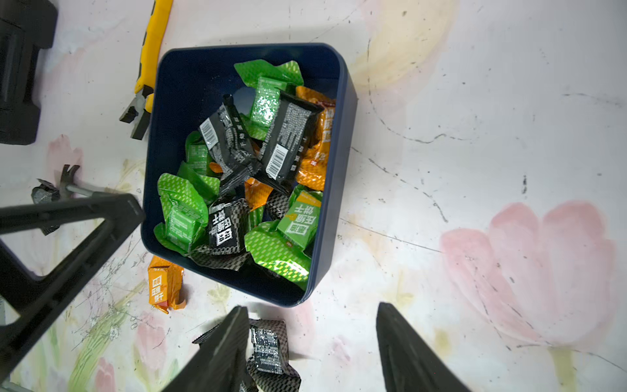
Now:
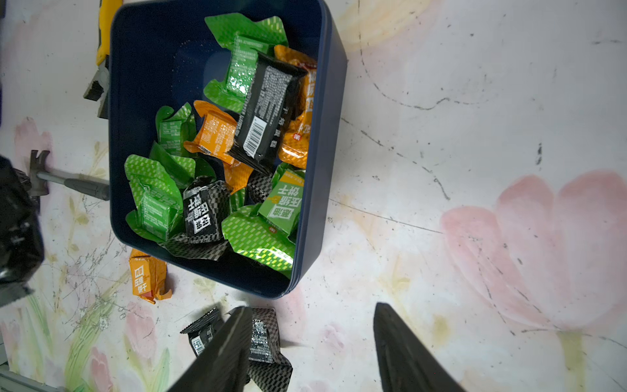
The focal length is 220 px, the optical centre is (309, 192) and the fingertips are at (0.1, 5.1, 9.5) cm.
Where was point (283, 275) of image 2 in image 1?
[298, 286]
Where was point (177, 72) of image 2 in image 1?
[206, 102]
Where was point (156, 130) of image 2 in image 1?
[185, 152]
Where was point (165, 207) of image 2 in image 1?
[191, 220]
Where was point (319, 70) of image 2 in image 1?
[337, 108]
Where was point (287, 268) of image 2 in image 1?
[302, 280]
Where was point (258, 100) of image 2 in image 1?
[280, 131]
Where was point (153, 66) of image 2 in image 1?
[187, 97]
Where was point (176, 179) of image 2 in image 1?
[202, 195]
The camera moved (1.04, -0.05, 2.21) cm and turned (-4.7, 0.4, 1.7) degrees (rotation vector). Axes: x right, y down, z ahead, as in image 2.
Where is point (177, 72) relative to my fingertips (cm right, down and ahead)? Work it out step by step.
Same point in image 1: (206, 102)
Lens distortion: small
With the camera's turn undone = (206, 102) rotated by (4.7, -0.4, -1.7) degrees = (197, 83)
Shift in x = 197 − 177 = 20 px
Pixels from centre = 197 − 309 = -112 px
Depth = (focal length × move right − pixels from centre × move ahead) ÷ shift = (220 × 1.04 − (-112) × 2.21) ÷ 20 = (228.8 − (-247.52)) ÷ 20 = 476.32 ÷ 20 = 23.8 cm
Right of the camera ≈ -14.3 cm
Down from the camera ≈ -12.1 cm
From the fingertips = (right, down, depth) − fingertips = (-14.3, -12.1, 23.8) − (0.1, 5.1, 9.5) = (-14.4, -17.2, 14.3) cm
If I closed now, would that point be between the fingertips? no
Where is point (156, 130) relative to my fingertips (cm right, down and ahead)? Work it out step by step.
Same point in image 1: (185, 152)
Lens distortion: small
With the camera's turn undone = (185, 152) rotated by (4.7, -0.4, -1.7) degrees = (179, 137)
Shift in x = 179 − 156 = 23 px
Pixels from centre = 179 − 309 = -130 px
Depth = (focal length × move right − pixels from centre × move ahead) ÷ shift = (220 × 1.04 − (-130) × 2.21) ÷ 23 = (228.8 − (-287.3)) ÷ 23 = 516.1 ÷ 23 = 22.4 cm
Right of the camera ≈ -15.6 cm
Down from the camera ≈ -5.9 cm
From the fingertips = (right, down, depth) − fingertips = (-15.6, -5.9, 22.4) − (0.1, 5.1, 9.5) = (-15.7, -11.0, 12.9) cm
If I closed now, would that point be between the fingertips? no
